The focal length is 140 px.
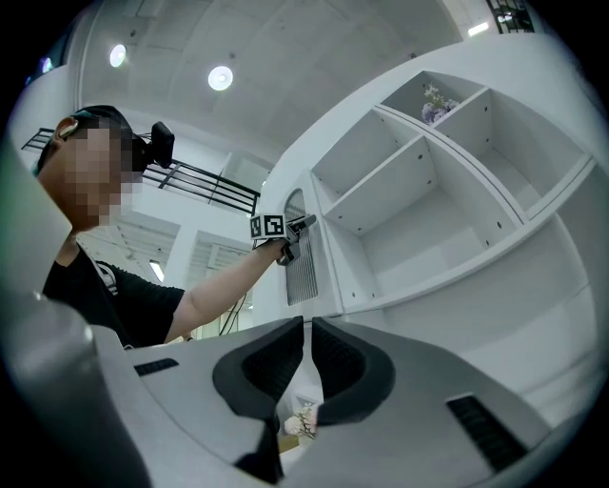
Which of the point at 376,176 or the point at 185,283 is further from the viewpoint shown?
the point at 185,283

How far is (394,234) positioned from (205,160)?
4.010m

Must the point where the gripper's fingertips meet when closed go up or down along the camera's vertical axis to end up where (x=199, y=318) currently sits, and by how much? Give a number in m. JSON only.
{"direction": "down", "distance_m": 0.141}

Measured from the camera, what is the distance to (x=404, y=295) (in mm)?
248

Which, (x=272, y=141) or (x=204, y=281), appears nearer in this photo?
(x=204, y=281)

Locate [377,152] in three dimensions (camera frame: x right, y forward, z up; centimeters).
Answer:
(36.0, 60.5, 46.6)

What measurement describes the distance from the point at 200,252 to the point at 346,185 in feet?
8.992

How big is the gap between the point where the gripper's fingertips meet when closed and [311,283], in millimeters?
349

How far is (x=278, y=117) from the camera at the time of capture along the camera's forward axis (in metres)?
3.514

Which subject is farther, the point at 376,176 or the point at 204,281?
the point at 376,176

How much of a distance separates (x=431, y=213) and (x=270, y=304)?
1.299 meters

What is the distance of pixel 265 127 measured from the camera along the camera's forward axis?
3.690m

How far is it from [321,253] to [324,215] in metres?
0.146

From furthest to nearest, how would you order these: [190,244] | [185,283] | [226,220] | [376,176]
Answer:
[226,220] > [190,244] > [185,283] > [376,176]

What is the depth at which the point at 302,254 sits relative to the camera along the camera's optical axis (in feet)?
1.729

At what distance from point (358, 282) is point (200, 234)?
198.5cm

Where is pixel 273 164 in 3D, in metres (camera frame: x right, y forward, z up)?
(-0.885, 3.627, 2.221)

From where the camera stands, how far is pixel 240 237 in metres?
1.945

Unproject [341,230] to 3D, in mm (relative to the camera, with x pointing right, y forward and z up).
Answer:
(139, 551, 57)

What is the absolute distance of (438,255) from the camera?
384mm

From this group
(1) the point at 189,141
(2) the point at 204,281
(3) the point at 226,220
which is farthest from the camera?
(1) the point at 189,141

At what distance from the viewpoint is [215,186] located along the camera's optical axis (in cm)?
225.5

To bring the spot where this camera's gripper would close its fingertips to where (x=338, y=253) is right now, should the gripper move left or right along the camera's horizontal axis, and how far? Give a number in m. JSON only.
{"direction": "right", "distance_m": 0.113}

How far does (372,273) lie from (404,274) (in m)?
0.131

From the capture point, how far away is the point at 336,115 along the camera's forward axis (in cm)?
119.1

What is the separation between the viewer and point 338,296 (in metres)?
0.358

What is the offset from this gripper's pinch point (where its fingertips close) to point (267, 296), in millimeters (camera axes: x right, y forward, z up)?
(-354, 1200, -447)
